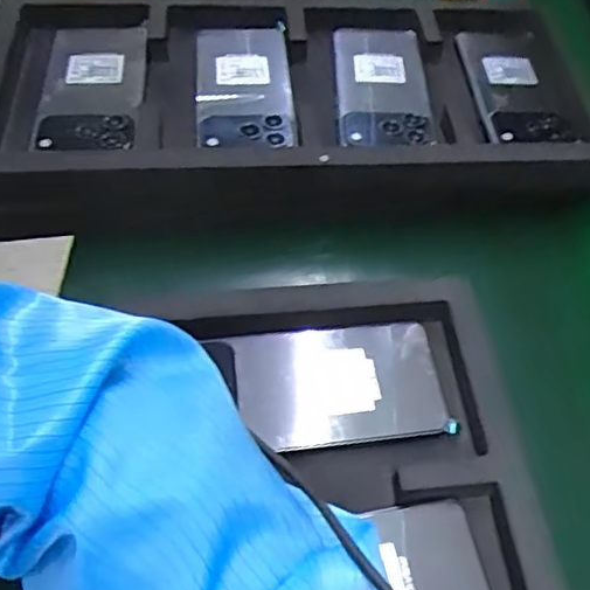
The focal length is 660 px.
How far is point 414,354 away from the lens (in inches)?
29.47

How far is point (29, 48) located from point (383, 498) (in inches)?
20.41

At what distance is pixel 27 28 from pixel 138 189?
0.224m

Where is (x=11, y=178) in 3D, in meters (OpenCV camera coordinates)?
(-0.190, -0.078, 0.468)

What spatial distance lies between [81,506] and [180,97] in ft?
1.292

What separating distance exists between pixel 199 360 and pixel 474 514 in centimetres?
16.2

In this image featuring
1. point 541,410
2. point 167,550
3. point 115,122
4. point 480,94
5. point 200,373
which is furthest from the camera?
point 480,94

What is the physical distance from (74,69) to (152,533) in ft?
1.507

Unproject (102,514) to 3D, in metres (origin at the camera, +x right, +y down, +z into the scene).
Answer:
(-0.065, 0.074, 0.226)

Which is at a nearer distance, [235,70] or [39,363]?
[39,363]

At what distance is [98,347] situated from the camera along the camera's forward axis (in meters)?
0.254

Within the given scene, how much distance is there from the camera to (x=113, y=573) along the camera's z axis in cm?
22.9

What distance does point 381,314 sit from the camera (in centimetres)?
39.6

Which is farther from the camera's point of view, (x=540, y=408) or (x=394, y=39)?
(x=394, y=39)

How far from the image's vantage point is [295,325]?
0.397 m

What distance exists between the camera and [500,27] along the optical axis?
0.663m

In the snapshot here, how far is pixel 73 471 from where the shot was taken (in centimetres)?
24.0

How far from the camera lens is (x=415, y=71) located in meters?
0.599

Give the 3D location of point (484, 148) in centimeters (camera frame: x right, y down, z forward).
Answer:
(14.3, -11.0, 49.4)

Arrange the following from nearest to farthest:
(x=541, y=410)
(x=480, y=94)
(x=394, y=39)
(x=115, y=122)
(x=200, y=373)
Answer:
(x=200, y=373), (x=541, y=410), (x=115, y=122), (x=480, y=94), (x=394, y=39)

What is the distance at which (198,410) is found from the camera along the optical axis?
10.60 inches

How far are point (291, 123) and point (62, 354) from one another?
334mm

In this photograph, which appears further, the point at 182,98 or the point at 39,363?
the point at 182,98
